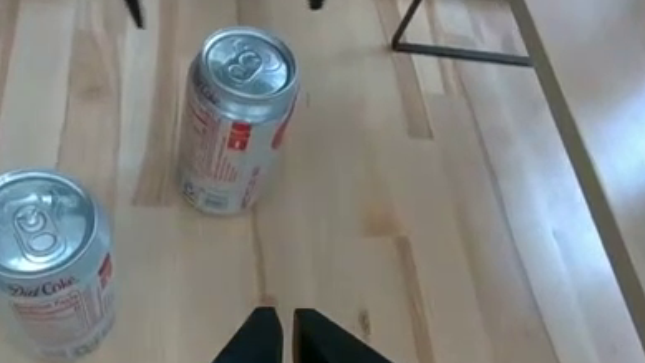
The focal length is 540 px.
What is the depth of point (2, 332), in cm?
32.3
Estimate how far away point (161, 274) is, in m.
0.36
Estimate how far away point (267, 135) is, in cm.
30.8
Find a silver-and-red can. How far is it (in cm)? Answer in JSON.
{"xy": [242, 83], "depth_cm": 29.0}
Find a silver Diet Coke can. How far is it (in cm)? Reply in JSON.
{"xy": [37, 237], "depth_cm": 22.8}
